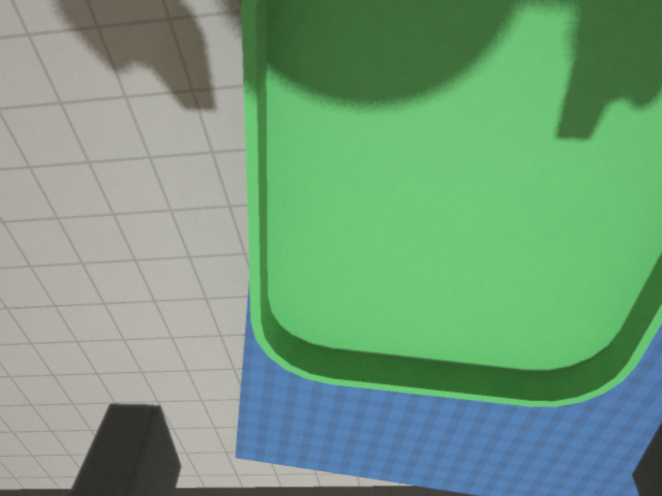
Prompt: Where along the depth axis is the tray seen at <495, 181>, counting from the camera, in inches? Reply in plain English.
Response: It's about 8.4 in away.

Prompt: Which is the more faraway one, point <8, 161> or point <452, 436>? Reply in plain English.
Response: The farther one is point <452, 436>.

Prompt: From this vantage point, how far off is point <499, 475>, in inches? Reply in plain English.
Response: About 13.4 in.

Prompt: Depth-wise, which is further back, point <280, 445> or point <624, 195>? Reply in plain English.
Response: That would be point <280, 445>.

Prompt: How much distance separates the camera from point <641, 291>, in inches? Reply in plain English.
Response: 9.4 in or so.

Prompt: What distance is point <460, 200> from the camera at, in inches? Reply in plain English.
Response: Approximately 8.7 in.

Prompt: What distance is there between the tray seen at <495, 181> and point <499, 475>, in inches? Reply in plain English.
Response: 8.0 in

